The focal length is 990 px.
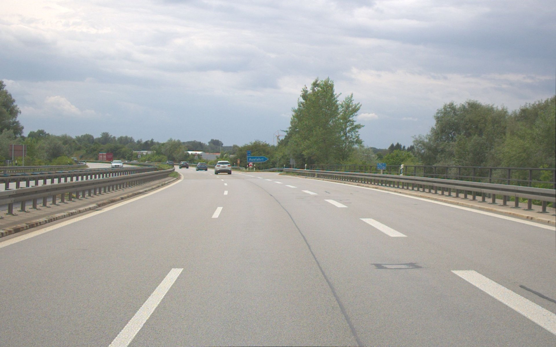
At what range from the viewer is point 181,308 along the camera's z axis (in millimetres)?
10118

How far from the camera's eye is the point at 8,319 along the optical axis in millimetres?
9529

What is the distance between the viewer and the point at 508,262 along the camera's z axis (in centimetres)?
1436

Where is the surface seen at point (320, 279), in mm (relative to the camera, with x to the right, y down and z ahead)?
(567, 1395, 12681)

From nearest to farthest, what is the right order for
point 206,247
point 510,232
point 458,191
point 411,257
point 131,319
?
point 131,319 < point 411,257 < point 206,247 < point 510,232 < point 458,191

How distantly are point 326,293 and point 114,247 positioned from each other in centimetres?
691

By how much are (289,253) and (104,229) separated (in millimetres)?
6871

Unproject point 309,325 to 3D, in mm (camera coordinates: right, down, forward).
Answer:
(305, 1416, 9076)

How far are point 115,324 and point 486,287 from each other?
15.3 ft

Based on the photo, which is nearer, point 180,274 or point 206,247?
point 180,274

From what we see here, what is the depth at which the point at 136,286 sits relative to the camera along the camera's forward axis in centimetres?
1187

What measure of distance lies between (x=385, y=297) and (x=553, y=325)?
90.6 inches

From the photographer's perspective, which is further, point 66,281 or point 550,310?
point 66,281

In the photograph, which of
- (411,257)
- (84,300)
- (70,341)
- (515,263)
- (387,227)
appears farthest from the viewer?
(387,227)

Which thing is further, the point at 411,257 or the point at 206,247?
the point at 206,247

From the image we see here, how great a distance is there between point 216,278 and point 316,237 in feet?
22.9

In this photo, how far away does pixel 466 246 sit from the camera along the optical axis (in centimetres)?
1706

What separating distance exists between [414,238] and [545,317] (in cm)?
942

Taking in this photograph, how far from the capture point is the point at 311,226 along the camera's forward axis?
22574 mm

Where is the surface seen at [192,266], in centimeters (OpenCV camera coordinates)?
(-119, 137, 1411)

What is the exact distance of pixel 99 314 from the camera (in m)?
9.78

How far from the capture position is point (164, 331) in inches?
353

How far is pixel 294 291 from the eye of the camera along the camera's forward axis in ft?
37.5
